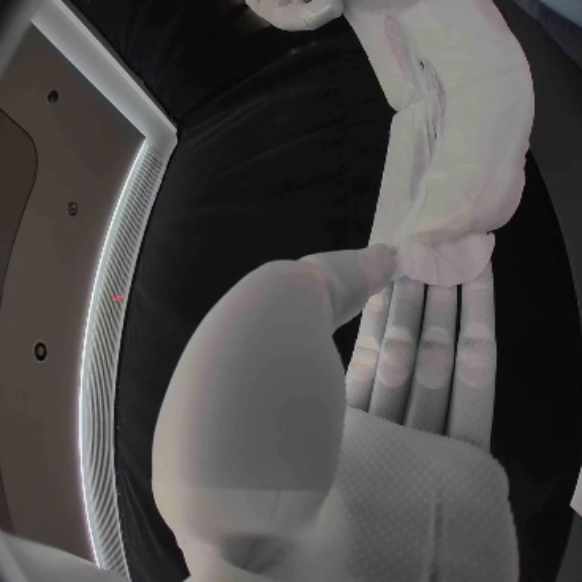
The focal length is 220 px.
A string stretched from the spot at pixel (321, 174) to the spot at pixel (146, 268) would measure 104.9 cm.
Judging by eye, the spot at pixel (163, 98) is 110.5 cm from the camera.
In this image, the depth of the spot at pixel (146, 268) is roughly 110.9 cm.
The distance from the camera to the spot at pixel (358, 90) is 65.0 cm.
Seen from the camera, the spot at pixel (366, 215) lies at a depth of 54.2 cm.
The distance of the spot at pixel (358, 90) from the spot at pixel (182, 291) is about 93.7 cm.
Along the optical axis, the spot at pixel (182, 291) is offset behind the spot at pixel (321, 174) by 23.8 cm.
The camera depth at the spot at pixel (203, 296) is 80.3 cm.
